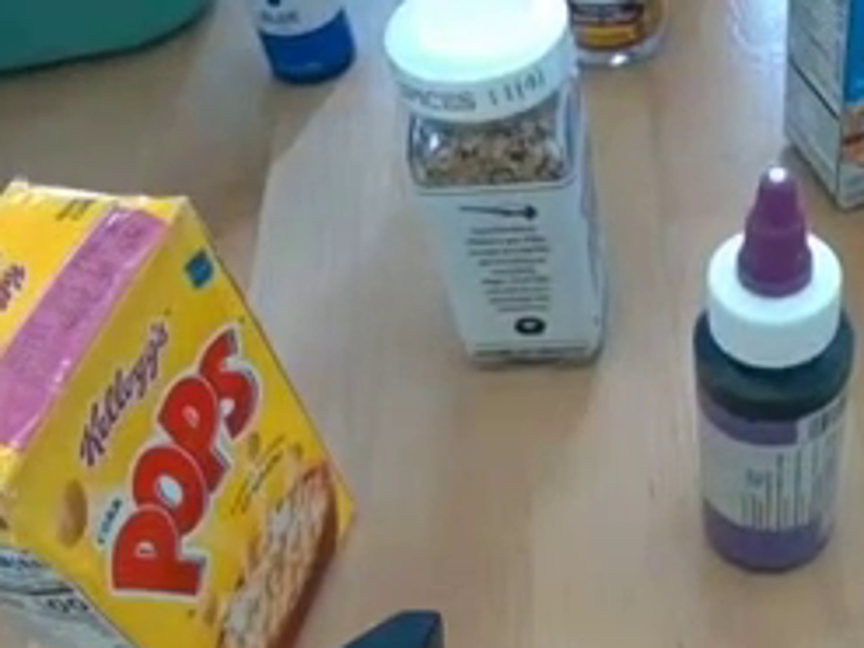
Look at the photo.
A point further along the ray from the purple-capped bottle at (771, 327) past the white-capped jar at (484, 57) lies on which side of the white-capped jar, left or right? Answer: Left
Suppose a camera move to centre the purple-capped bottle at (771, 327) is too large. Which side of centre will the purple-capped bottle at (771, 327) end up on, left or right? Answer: Left
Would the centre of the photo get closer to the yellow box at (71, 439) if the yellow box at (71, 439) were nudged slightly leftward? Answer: No
